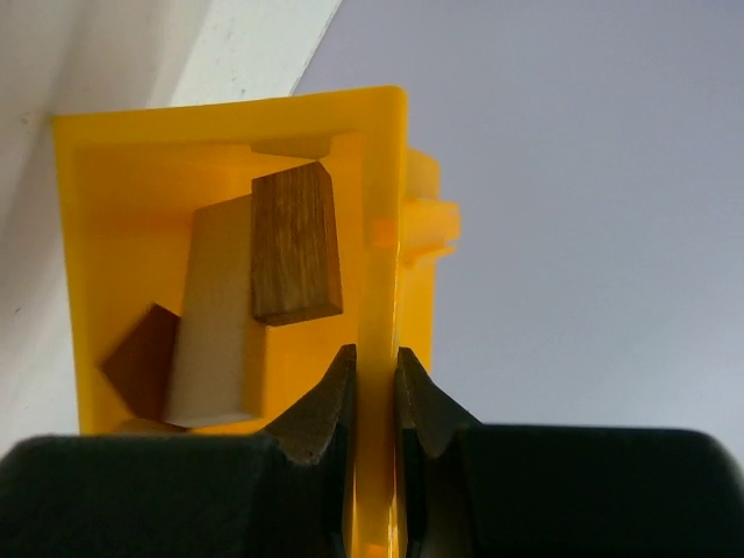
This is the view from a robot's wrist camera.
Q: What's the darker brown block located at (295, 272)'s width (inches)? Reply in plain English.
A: The span of the darker brown block located at (295, 272) from edge to edge is 1.2 inches.
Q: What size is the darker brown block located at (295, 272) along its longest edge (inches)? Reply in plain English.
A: In real life, the darker brown block located at (295, 272) is about 2.0 inches long.
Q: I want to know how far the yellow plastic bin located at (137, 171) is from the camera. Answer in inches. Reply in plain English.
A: Along the camera's viewing axis, the yellow plastic bin located at (137, 171) is 6.3 inches out.
